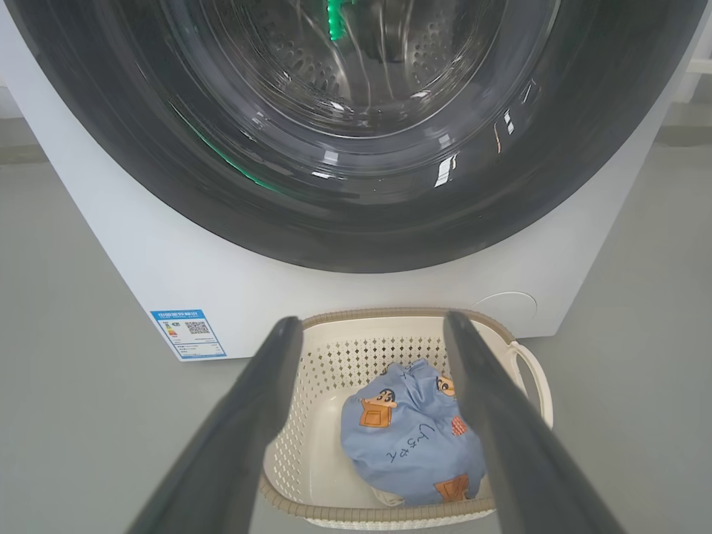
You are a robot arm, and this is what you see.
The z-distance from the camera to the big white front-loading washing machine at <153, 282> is 453 mm.
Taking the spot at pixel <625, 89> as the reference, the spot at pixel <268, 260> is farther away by 161 mm.
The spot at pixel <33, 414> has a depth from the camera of 527 mm.
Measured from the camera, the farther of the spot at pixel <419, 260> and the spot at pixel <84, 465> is the spot at pixel <84, 465>.
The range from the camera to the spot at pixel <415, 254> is 377 mm.
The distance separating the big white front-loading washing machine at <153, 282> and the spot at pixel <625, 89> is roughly 513 mm.
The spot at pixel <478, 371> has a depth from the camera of 79 mm.
